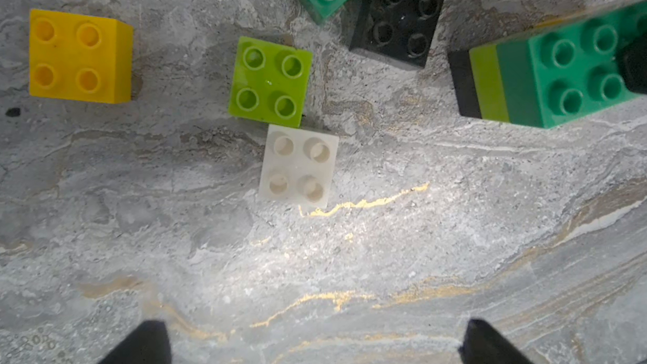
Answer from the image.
The 3D distance between the lime brick @ [273, 68] and the yellow brick @ [80, 48] comes to 0.076 metres.
The width of the lime brick @ [273, 68] is 0.031 metres.
Seen from the camera, the yellow brick @ [80, 48] lies at a depth of 0.140 metres.
